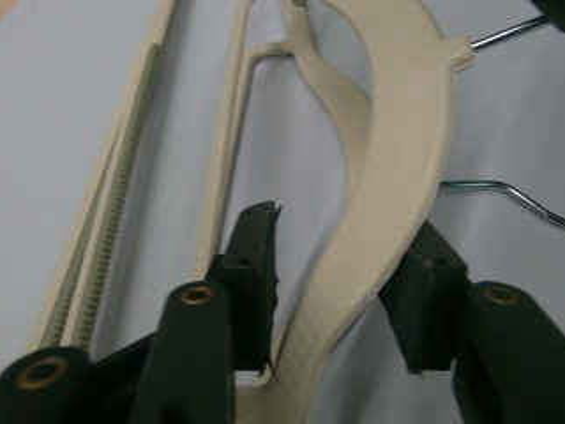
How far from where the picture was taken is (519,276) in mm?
111

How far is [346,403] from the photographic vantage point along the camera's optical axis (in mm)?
109

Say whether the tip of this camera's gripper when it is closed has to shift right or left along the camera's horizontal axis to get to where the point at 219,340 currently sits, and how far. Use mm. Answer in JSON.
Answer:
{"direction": "left", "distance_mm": 21}

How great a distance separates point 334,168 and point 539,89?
0.079 meters

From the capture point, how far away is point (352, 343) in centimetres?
11.6

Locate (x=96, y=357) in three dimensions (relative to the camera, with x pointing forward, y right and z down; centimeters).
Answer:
(12.8, -6.2, 4.8)

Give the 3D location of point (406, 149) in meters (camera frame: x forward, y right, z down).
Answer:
(0.077, 0.025, -0.013)

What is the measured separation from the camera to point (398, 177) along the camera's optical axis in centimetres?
7.7

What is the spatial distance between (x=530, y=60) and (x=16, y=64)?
0.267 m

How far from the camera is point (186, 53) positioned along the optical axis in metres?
0.194

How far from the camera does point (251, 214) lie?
0.099m

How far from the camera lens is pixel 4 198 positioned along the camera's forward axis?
18.2 cm

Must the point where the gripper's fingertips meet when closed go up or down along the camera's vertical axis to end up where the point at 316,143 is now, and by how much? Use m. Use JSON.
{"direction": "up", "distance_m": 0.034}

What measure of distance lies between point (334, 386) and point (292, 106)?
108mm

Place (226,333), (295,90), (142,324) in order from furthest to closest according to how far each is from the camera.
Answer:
(295,90) → (142,324) → (226,333)

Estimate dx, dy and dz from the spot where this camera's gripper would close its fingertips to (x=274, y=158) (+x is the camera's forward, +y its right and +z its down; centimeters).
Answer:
(3.9, -1.4, -2.9)

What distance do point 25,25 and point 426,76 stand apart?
0.267 metres

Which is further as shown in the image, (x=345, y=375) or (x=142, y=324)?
(x=142, y=324)

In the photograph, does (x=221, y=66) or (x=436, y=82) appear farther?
(x=221, y=66)

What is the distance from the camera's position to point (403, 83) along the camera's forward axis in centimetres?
8.7

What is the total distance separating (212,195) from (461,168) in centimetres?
9.2

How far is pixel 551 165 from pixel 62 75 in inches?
9.27

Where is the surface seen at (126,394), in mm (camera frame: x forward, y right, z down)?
(64, -26, 31)

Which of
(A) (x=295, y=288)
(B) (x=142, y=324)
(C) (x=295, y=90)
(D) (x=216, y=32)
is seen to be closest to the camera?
(A) (x=295, y=288)

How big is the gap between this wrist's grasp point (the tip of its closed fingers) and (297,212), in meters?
0.027

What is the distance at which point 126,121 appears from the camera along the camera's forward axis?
0.176m

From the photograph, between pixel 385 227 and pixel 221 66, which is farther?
pixel 221 66
